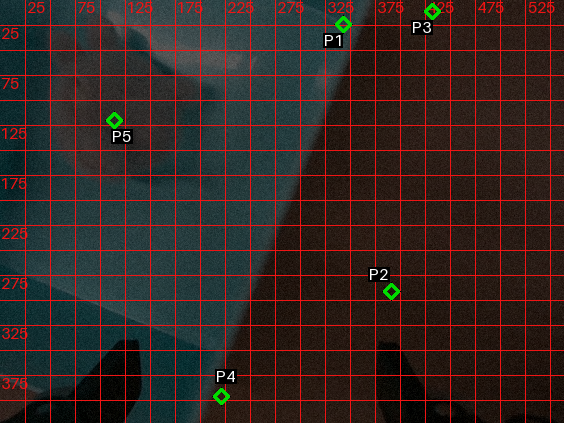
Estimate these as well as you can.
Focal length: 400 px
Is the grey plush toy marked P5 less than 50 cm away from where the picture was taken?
Yes.

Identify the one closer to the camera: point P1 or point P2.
Of point P1 and point P2, the camera is closer to point P1.

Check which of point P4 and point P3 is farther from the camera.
Given point P4 and point P3, the farther one from the lens is point P4.

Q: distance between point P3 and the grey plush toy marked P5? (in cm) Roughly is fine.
The grey plush toy marked P5 lies at a distance from point P3 of about 23 cm.

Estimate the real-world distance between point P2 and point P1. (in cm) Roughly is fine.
Point P2 and point P1 are 21 cm apart.

